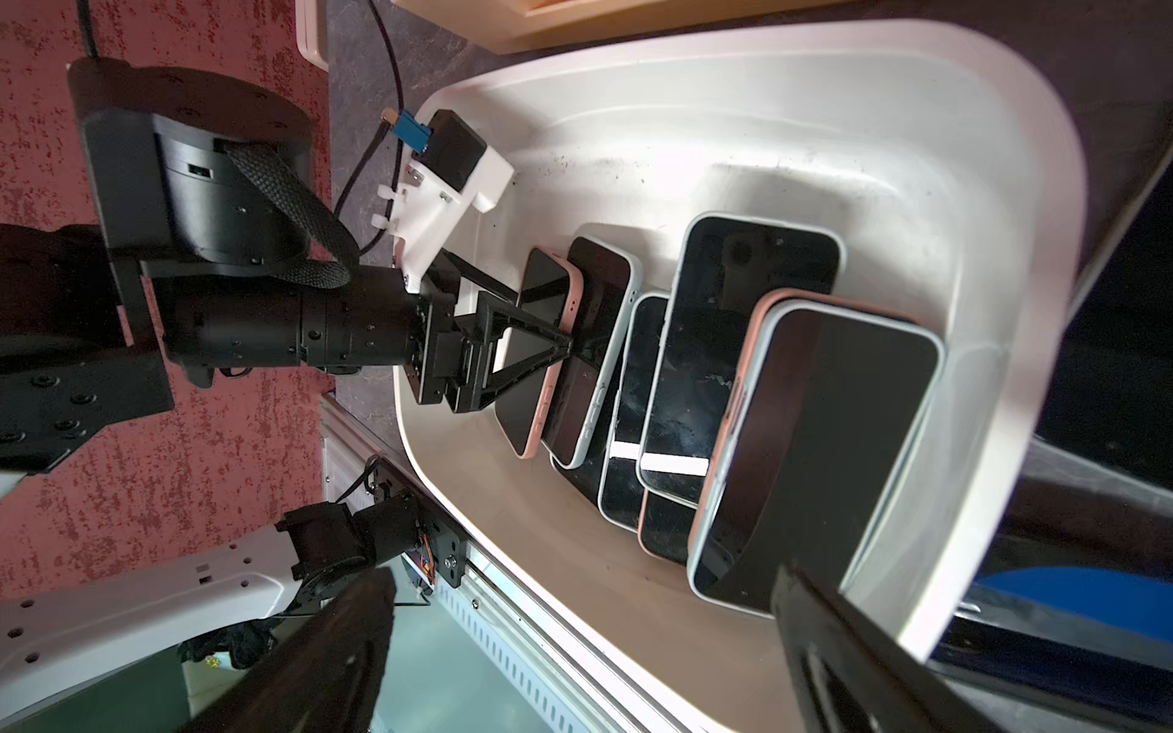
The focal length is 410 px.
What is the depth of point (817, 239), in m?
0.198
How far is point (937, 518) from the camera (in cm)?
14.4
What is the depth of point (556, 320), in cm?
29.8
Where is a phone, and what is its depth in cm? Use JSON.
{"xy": [613, 270], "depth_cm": 27.1}
